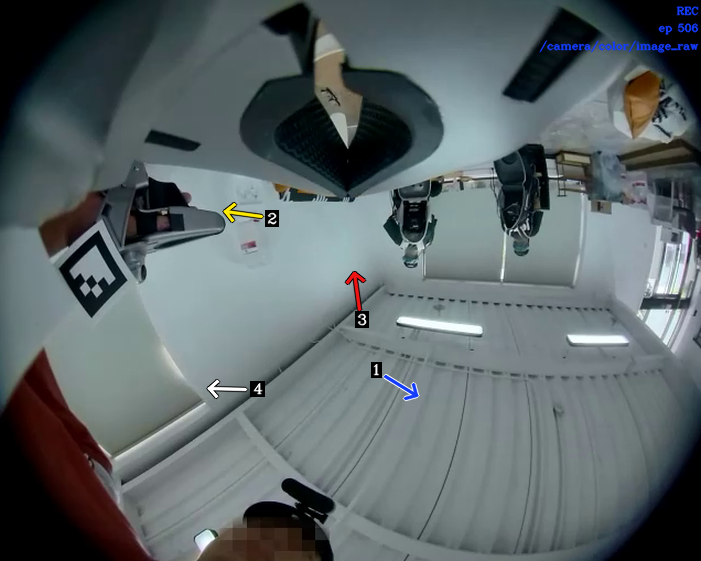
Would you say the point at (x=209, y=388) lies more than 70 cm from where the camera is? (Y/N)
Y.
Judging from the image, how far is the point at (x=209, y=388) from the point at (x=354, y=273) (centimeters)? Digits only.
279
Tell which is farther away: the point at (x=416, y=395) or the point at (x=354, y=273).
point at (x=354, y=273)
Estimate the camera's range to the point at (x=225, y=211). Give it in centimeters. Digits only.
136
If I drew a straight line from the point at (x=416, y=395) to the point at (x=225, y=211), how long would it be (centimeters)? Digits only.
276
